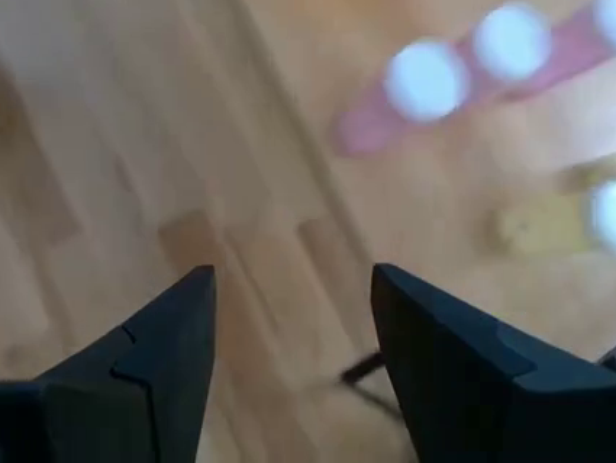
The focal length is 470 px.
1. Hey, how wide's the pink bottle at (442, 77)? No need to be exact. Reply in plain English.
The estimated width of the pink bottle at (442, 77) is 0.03 m.
